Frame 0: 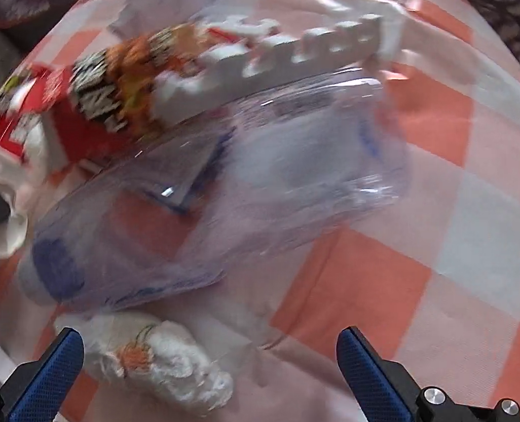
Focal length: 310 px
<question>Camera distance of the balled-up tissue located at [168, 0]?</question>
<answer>182 mm</answer>
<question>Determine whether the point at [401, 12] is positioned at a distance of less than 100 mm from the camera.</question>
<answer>no</answer>
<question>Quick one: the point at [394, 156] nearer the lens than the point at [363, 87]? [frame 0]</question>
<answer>no</answer>
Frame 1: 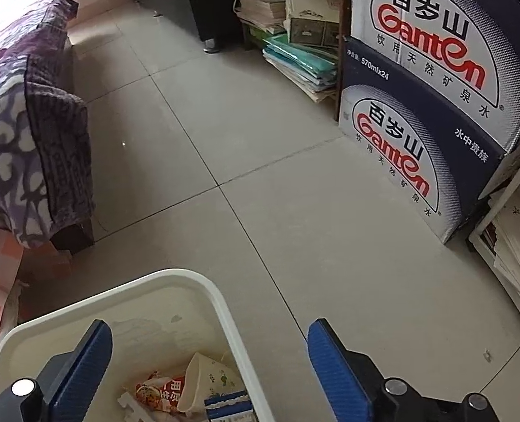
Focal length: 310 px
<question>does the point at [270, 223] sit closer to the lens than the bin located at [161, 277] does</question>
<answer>no</answer>
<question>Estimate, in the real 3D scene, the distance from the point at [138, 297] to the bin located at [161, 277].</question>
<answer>28 mm</answer>
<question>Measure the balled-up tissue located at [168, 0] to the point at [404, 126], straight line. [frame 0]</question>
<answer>177 mm</answer>
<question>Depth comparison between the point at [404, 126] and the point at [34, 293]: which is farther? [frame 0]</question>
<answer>the point at [404, 126]</answer>
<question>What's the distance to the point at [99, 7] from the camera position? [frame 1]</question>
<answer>1661 mm</answer>
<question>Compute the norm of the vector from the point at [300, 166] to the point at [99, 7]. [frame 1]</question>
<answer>2066 mm</answer>
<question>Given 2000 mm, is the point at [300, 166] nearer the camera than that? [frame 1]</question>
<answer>yes</answer>
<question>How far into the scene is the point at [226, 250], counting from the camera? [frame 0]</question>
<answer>145 mm</answer>
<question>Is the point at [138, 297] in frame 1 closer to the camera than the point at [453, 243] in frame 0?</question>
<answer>no</answer>
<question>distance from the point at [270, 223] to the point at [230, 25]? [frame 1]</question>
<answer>739 mm</answer>
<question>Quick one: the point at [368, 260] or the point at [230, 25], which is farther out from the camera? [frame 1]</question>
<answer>the point at [230, 25]</answer>
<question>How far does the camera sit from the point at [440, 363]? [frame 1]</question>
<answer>408 mm</answer>
